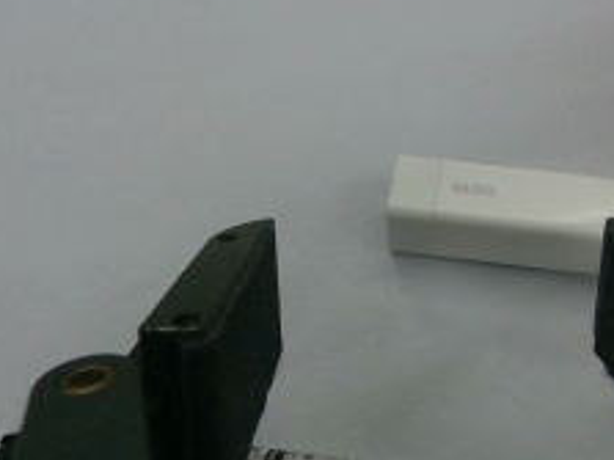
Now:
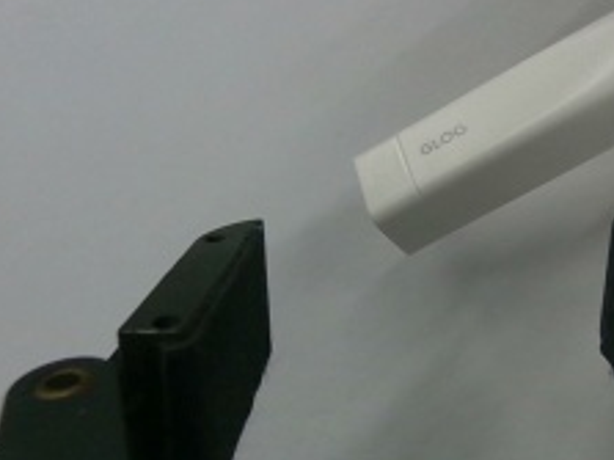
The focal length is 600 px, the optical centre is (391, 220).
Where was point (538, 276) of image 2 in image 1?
out of view
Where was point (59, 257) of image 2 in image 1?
[278, 112]
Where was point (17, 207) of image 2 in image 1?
[246, 53]
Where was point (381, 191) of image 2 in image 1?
moved
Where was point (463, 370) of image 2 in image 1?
out of view
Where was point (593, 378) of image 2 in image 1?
out of view
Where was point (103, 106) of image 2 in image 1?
out of view
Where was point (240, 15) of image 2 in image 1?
out of view
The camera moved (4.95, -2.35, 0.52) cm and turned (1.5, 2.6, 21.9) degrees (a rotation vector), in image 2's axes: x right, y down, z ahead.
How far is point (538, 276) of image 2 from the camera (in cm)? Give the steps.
Same point in image 1: out of view, so can't triangulate
Depth by eye ≈ 15.3 cm
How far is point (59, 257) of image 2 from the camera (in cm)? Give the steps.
Same point in image 1: (278, 112)
Lens distortion: small
Corrected for the turn = (278, 112) rotated by (-1.5, -2.6, -21.9) degrees = (221, 182)
Shift in x = 221 − 59 = 162 px
Pixels from centre = 221 − 391 = -170 px
Depth = (focal length × move right − pixels from centre × move ahead) / shift = (600 × 4.95 − (-170) × 0.52) / 162 = (2970 − (-88.4)) / 162 = 3058.4 / 162 = 18.9 cm
